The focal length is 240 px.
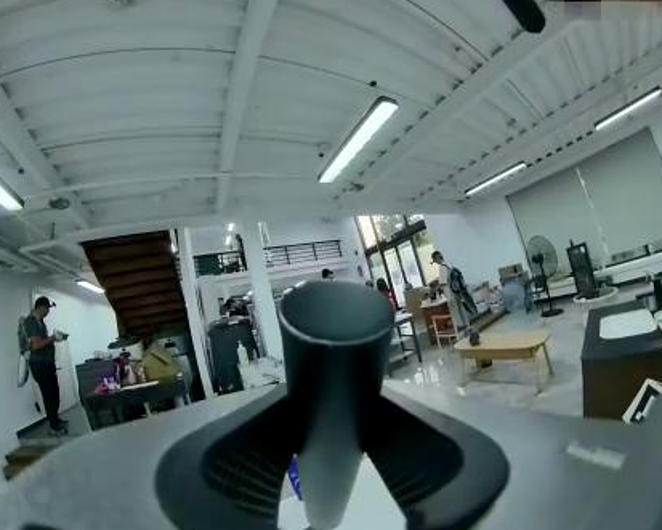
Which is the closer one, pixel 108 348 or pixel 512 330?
pixel 108 348

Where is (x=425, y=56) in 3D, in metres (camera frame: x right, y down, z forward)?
(0.757, -1.636, 1.497)

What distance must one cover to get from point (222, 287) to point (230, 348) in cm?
431.9

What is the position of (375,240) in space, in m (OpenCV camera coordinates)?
(1.152, -0.618, 6.138)

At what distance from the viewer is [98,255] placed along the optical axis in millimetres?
2628

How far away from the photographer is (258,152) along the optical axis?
7.544 feet

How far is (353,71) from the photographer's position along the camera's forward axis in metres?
1.566

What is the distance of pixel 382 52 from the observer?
4.674ft

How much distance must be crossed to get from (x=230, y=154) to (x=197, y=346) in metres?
2.268

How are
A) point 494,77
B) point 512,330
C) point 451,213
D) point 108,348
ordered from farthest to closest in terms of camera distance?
point 451,213 > point 512,330 > point 108,348 > point 494,77

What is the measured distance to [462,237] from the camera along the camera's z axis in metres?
5.772

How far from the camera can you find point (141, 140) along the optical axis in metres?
1.590

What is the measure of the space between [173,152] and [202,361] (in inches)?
93.63

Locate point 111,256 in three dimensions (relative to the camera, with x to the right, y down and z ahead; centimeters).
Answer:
(-317.5, -12.6, 275.5)

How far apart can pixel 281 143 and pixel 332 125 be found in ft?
1.758

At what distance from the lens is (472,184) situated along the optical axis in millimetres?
4473

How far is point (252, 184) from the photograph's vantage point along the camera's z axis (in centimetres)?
288.9

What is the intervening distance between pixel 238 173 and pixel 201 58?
1.184 m

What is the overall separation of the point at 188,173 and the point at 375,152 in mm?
2153

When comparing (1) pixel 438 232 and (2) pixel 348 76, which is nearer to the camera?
(2) pixel 348 76

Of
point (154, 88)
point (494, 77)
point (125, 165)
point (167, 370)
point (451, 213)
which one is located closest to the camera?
point (154, 88)

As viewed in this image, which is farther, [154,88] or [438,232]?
[438,232]

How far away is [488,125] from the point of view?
2553 millimetres
